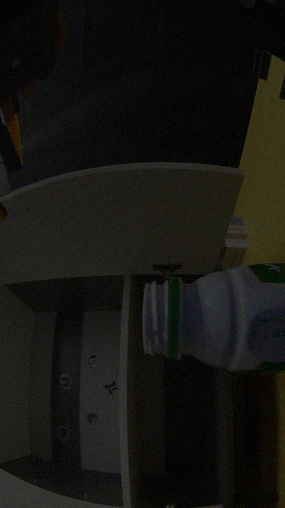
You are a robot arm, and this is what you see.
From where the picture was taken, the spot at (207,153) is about 45.4 inches away.
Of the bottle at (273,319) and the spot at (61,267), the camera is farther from the spot at (61,267).
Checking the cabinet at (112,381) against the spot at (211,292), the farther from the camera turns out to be the cabinet at (112,381).
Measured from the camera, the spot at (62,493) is 11.4 inches away.
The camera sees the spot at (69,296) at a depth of 26.1 inches.
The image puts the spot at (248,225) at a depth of 22.4 inches.
